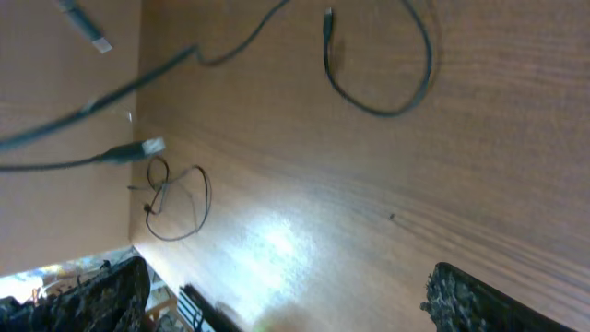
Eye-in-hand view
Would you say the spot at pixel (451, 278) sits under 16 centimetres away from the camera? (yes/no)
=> yes
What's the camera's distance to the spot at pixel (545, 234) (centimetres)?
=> roughly 24.8 centimetres
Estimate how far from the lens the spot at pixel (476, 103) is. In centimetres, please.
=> roughly 27.8 centimetres
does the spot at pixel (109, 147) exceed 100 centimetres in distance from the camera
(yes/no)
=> no
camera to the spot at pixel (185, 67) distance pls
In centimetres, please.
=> roughly 62.9 centimetres
